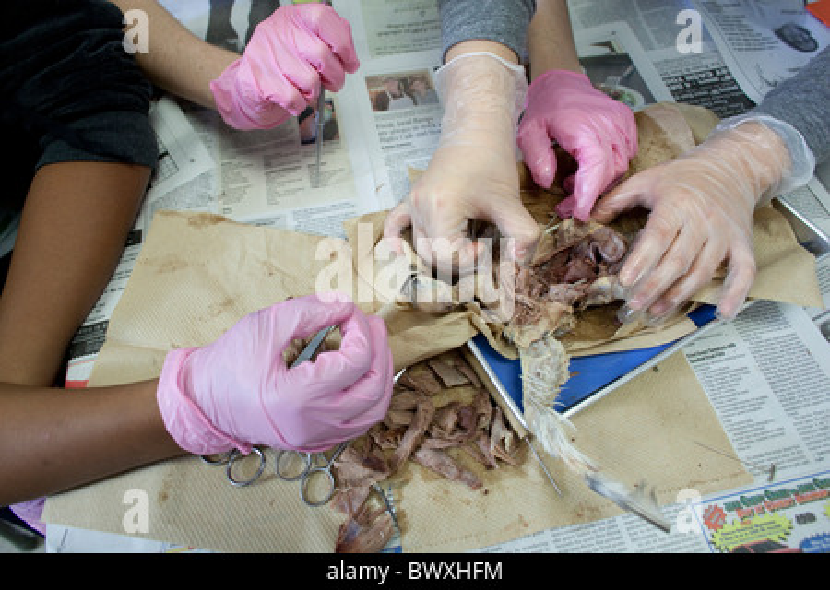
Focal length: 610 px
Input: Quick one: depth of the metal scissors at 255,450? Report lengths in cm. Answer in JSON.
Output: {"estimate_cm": 45.5}
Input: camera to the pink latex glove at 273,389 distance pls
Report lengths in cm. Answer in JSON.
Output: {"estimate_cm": 39.4}
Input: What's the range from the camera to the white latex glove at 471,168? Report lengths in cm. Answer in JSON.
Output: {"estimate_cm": 46.3}
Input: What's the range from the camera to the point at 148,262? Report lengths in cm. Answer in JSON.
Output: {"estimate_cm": 53.4}
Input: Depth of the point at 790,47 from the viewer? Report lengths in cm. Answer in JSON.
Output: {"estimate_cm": 66.5}
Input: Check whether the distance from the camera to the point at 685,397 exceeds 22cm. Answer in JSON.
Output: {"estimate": true}
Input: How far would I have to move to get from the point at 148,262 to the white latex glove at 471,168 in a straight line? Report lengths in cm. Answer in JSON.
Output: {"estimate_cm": 29.4}
